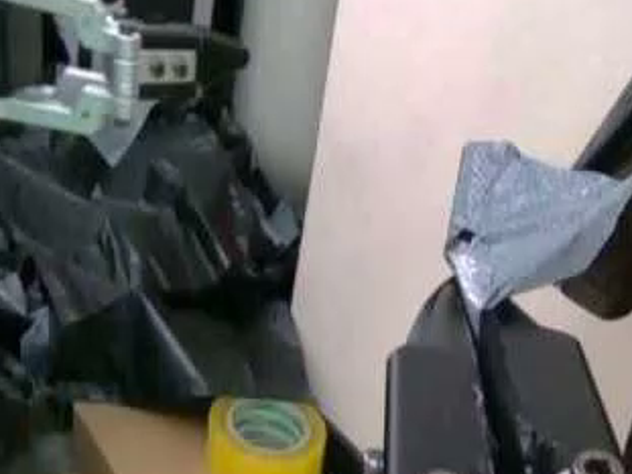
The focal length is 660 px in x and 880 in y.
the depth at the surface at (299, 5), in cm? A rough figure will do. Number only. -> 112
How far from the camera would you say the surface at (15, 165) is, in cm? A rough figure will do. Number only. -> 81
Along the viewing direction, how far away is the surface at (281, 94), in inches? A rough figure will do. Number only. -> 46
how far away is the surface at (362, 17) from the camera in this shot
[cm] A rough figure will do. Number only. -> 76
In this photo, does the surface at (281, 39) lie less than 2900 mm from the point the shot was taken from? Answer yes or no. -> yes
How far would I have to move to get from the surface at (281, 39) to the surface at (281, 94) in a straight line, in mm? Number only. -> 68
